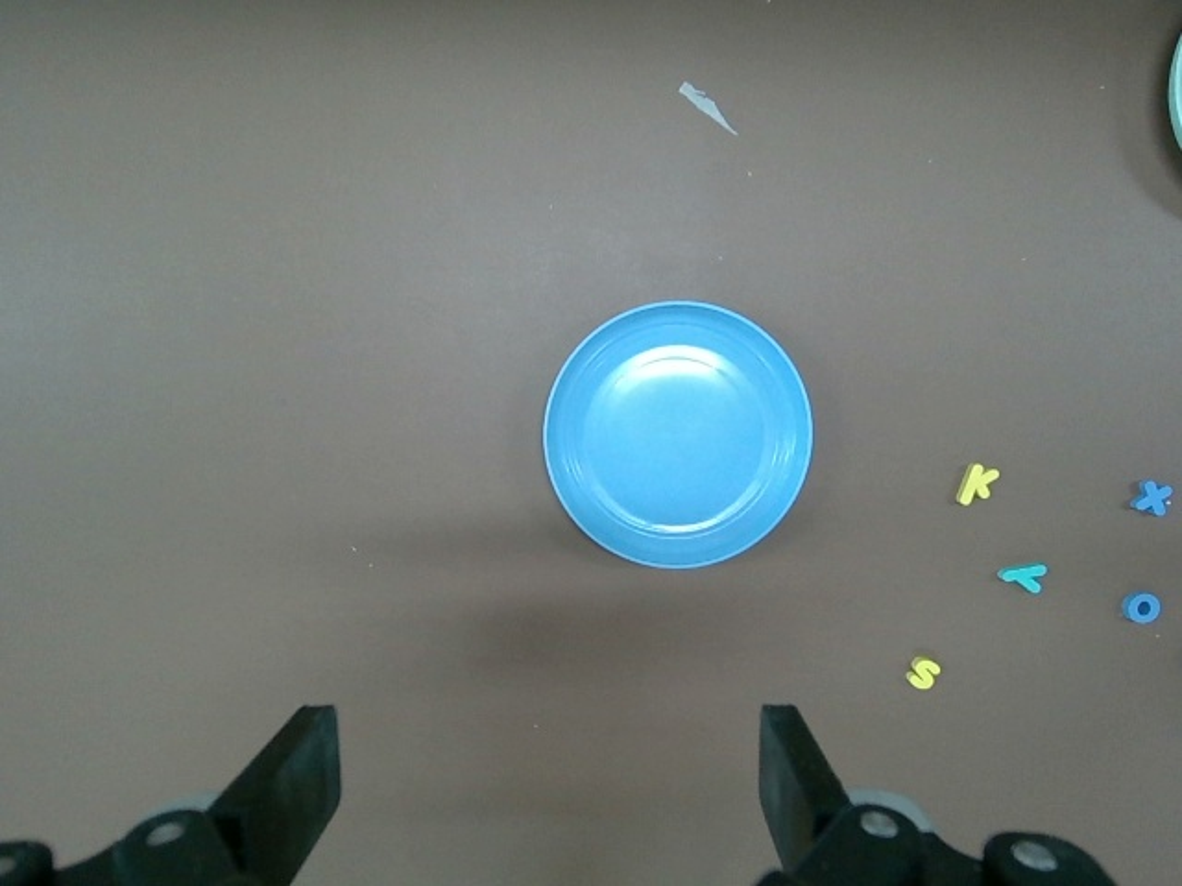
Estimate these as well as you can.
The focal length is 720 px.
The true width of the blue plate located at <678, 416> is eight inches.
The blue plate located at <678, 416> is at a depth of twenty-one inches.
